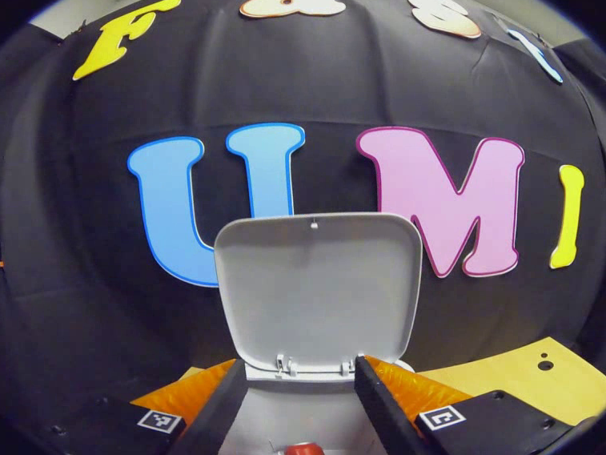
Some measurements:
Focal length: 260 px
When pixel (207, 395) and pixel (362, 311) are compared by camera distance, the farther is pixel (362, 311).
When pixel (348, 360) and pixel (349, 57) are compared by camera distance, the farther is pixel (349, 57).
Between pixel (366, 96) and pixel (491, 174), the distance is two hundred eighty-two millimetres.
In the real scene, pixel (207, 395) and pixel (348, 360) are separated by two hundred one millimetres, point to point.
Pixel (448, 244) appears at a camera distance of four hundred eleven millimetres.
